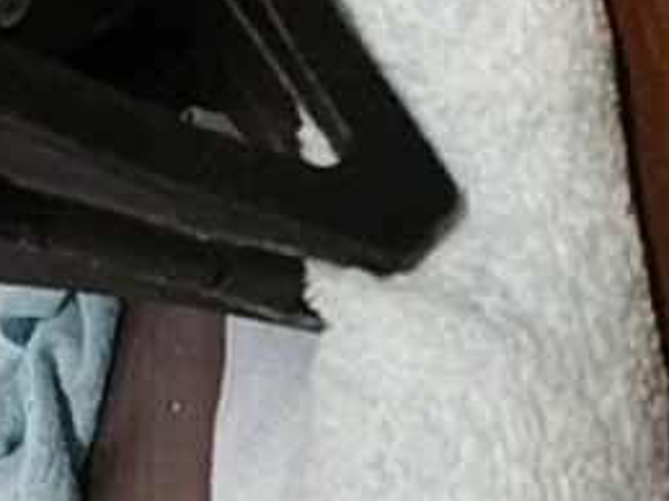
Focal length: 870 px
The spot at pixel (595, 21) sits 12.6 centimetres from the camera.
The distance between the camera and the spot at pixel (551, 148) comes out to 11.3 centimetres.
The distance between the lens and the spot at pixel (463, 494) is 9.0 centimetres.
The direct distance between the spot at pixel (551, 148) and the spot at pixel (368, 225) works out to 2.8 centimetres.
By my estimate, the spot at pixel (40, 282) is 14.2 centimetres from the camera.
From the lens, the spot at pixel (368, 225) is about 10.6 centimetres away.
The spot at pixel (37, 89) is at a depth of 10.2 centimetres.
